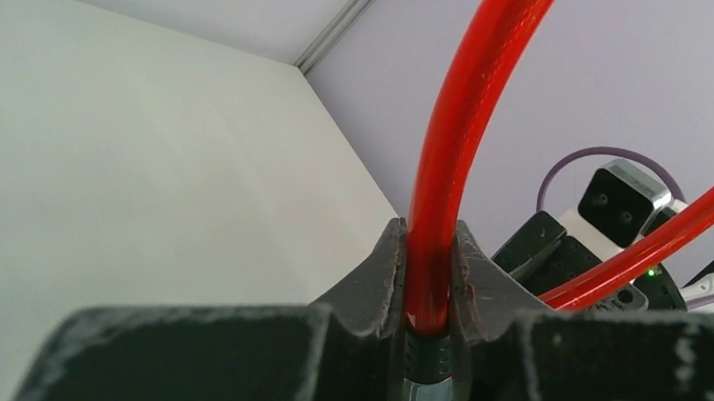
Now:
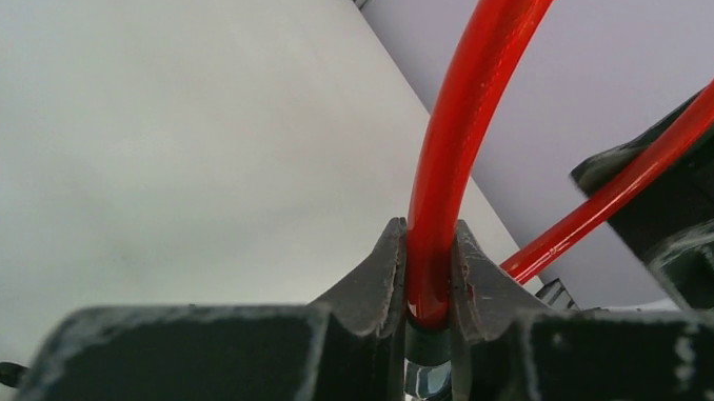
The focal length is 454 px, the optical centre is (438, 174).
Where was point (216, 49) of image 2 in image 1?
[151, 123]
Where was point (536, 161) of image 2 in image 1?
[475, 222]
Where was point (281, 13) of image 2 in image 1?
[223, 83]
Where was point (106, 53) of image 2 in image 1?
[31, 132]
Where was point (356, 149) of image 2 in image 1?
[294, 218]
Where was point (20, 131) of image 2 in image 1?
out of view
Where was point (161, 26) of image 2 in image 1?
[94, 102]
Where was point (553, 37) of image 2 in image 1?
hidden
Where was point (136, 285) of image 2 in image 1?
hidden
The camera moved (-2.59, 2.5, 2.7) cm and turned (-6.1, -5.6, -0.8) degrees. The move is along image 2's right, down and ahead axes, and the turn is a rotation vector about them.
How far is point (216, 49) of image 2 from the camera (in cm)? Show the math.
In image 1: (151, 123)
Lens distortion: small
Corrected for the turn = (151, 123) rotated by (6.1, 5.6, 0.8) degrees = (206, 74)
Shift in y = 74 - 49 = 25 px
Pixels from centre = 74 - 174 = -100 px
Depth = (focal length * move down - pixels from centre * move ahead) / shift = (454 * 2.5 - (-100) * 2.7) / 25 = (1135 - (-270)) / 25 = 1405 / 25 = 56.2 cm
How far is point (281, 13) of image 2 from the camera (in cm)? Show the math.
In image 1: (223, 83)
Lens distortion: small
Corrected for the turn = (223, 83) rotated by (6.1, 5.6, 0.8) degrees = (272, 34)
Shift in y = 34 - 13 = 21 px
Pixels from centre = 34 - 174 = -140 px
Depth = (focal length * move down - pixels from centre * move ahead) / shift = (454 * 2.5 - (-140) * 2.7) / 21 = (1135 - (-378)) / 21 = 1513 / 21 = 72.0 cm
